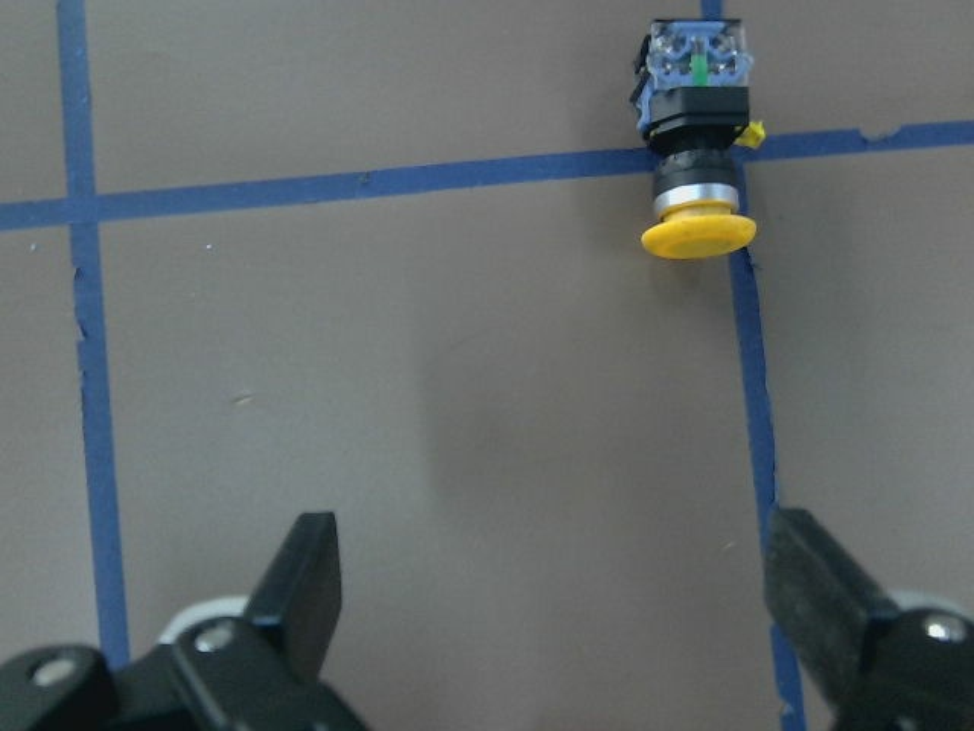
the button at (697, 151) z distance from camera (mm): 242
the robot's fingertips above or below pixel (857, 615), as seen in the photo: above
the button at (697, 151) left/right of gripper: right
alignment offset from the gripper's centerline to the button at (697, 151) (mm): right: 54; up: 92
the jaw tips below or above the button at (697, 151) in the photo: below
